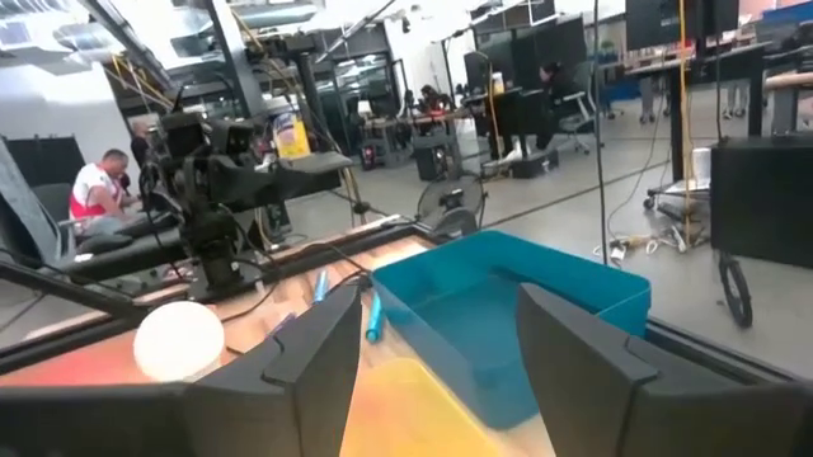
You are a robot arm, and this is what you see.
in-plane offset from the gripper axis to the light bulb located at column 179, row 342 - 16.5 cm left, then 11.5 cm down
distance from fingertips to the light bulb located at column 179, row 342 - 24.6 cm
